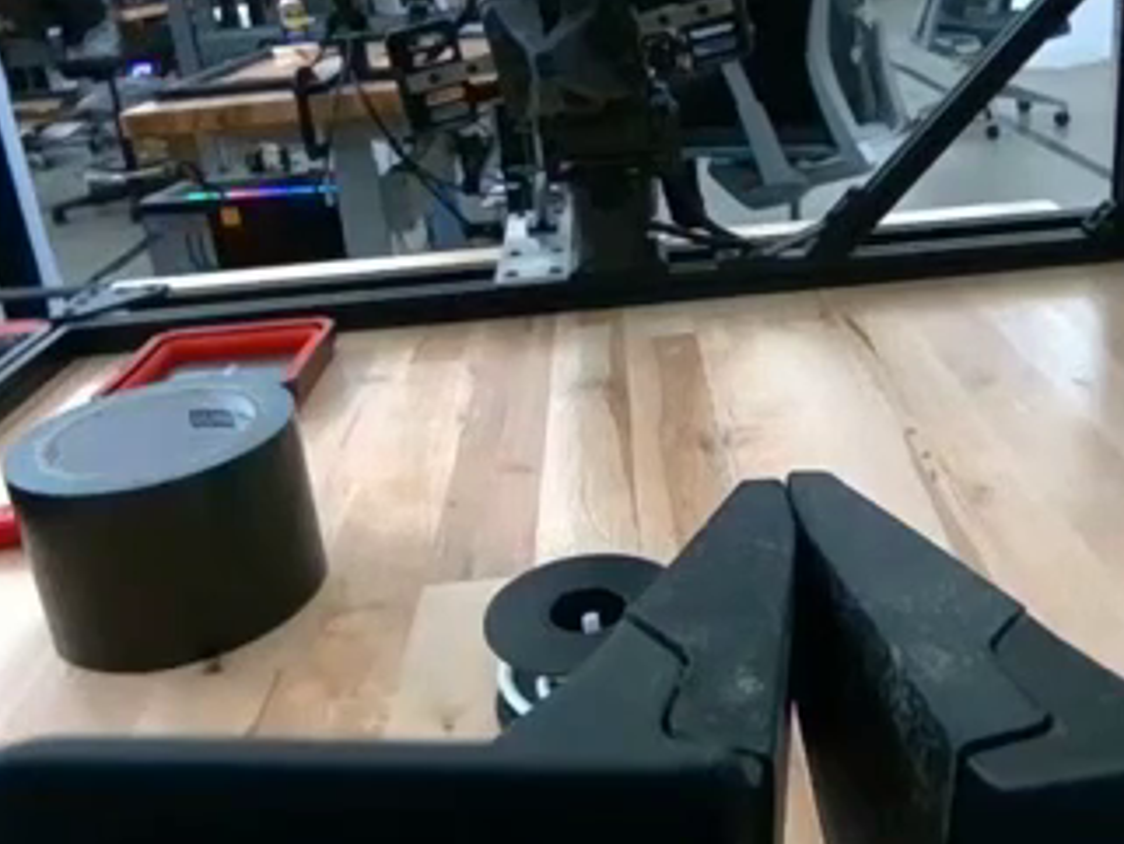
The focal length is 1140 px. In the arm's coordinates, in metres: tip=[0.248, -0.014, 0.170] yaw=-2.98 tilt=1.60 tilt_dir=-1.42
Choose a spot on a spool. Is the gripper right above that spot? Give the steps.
Spool: at (162, 492)
Where the gripper would land: below the picture
Error right in the picture: about -0.205 m
Error up in the picture: about 0.263 m
Picture right, in the arm's axes = (cos(yaw), sin(yaw)) = (cos(-2.98), sin(-2.98)) = (-0.987, -0.161)
Picture up, in the arm's axes = (-sin(yaw), cos(yaw)) = (0.161, -0.987)
Move = error right * picture right + error up * picture up = -0.205 * (-0.987, -0.161) + 0.263 * (0.161, -0.987) = (0.245, -0.227) m
Target = tip + move = (0.248, -0.014) + (0.245, -0.227) = (0.493, -0.241) m
Distance to move = sqrt(0.245^2 + (-0.227)^2) = 0.334 m
Lined up (within 0.02 m)? 0.334 >= 0.02, so no
